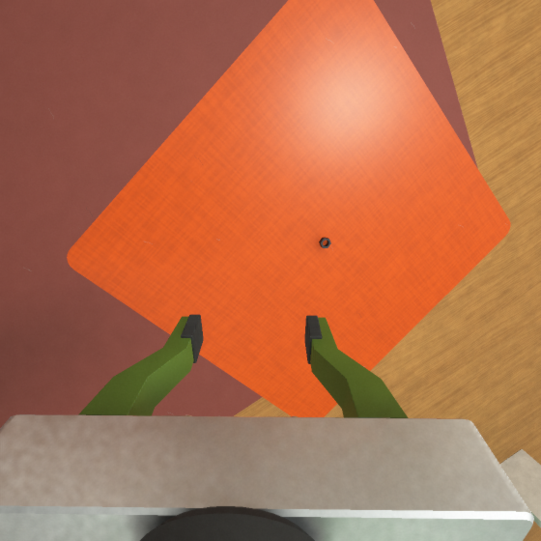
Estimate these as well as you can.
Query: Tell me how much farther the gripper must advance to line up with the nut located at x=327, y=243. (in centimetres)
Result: Around 24.8cm
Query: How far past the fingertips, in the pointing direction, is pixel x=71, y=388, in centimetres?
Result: Around 15.2cm
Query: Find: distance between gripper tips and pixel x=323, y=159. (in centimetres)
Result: Around 27.9cm
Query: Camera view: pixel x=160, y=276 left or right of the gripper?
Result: Left
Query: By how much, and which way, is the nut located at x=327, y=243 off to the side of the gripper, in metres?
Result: 0.081m right
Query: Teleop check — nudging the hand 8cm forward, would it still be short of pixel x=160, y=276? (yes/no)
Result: Yes
